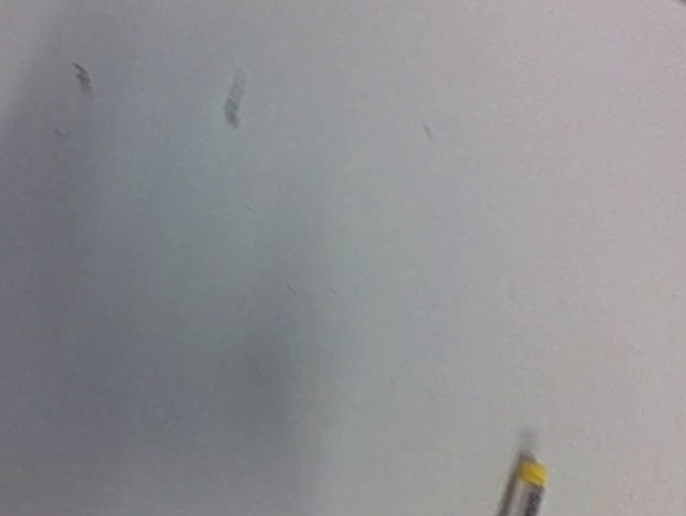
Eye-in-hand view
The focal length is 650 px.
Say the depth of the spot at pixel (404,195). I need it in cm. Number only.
27.5
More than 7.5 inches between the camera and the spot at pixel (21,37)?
Yes
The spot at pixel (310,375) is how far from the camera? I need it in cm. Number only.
23.6
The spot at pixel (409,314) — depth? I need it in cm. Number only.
25.6
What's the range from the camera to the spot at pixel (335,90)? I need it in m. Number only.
0.286
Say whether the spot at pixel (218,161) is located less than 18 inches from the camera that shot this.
Yes
